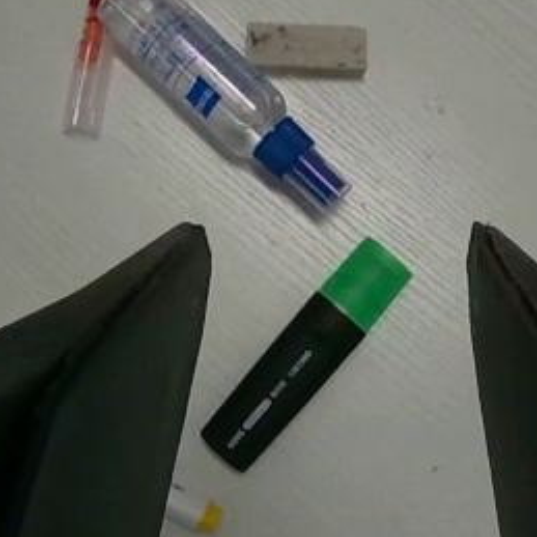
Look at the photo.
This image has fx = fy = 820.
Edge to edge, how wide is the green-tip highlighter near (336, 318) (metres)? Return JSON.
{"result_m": 0.026}

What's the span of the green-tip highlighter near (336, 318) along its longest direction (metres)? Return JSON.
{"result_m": 0.105}

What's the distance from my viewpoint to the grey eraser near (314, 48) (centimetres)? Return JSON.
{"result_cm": 36.3}

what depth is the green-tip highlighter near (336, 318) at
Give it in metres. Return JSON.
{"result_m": 0.330}

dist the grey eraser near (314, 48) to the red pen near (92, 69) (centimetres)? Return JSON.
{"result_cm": 9.7}

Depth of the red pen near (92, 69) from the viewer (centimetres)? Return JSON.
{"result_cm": 35.4}

